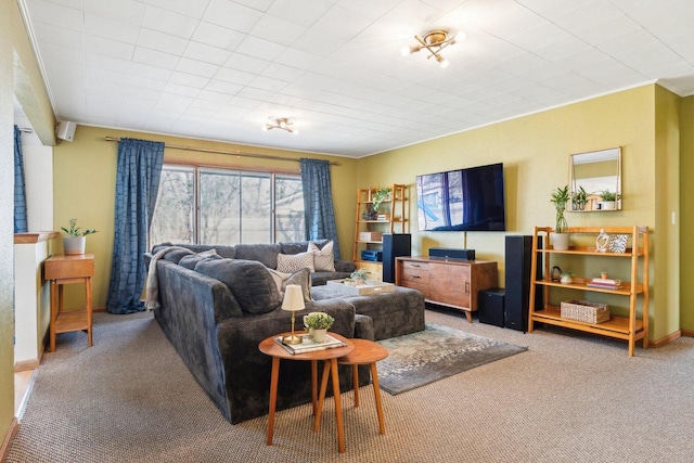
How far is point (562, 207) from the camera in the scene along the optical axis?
4.24m

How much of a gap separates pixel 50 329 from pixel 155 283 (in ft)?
3.12

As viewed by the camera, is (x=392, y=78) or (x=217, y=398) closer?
(x=217, y=398)

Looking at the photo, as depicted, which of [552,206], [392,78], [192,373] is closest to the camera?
[192,373]

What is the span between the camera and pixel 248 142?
6234 mm

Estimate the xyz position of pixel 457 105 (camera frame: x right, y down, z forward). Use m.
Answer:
(1.25, -1.43, 4.36)

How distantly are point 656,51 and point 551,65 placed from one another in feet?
2.41

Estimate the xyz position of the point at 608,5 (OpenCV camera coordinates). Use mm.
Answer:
(1638, -1411, 2395)

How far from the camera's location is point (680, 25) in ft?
8.61

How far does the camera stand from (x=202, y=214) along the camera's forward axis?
6.00 meters

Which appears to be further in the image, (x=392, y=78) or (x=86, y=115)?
(x=86, y=115)

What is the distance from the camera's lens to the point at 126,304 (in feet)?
16.8

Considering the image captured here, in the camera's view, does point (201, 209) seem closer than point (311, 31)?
No

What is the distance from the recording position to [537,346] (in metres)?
3.68

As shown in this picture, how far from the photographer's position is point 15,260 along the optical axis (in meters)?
3.03

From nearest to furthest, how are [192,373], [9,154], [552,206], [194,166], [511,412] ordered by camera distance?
[9,154] < [511,412] < [192,373] < [552,206] < [194,166]

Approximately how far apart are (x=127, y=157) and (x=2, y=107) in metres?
3.78

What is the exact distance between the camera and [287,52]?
9.98 ft

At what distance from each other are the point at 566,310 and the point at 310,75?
3426 mm

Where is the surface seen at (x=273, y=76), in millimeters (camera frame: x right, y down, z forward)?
(-673, -1426, 3521)

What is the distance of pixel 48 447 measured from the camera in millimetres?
1979

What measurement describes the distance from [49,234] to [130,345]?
156cm

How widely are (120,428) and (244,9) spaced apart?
2620mm
